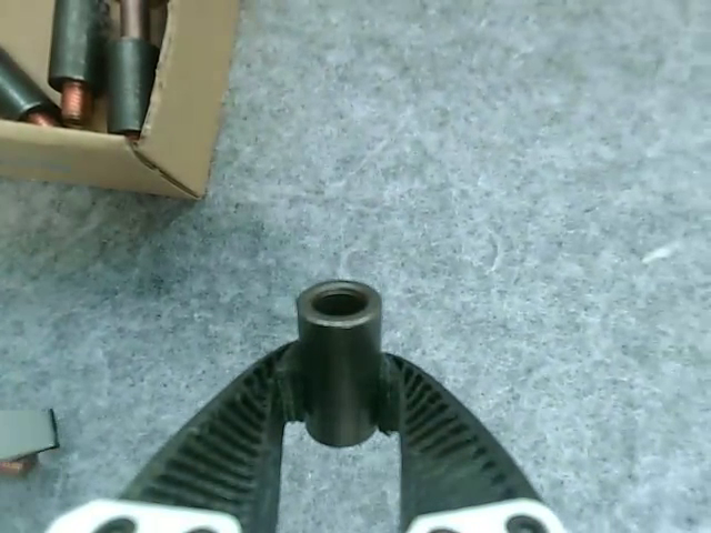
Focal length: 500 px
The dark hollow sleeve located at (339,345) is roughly 18 millimeters across.
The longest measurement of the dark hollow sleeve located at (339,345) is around 39 millimeters.
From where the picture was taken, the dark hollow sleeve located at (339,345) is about 106 millimeters away.
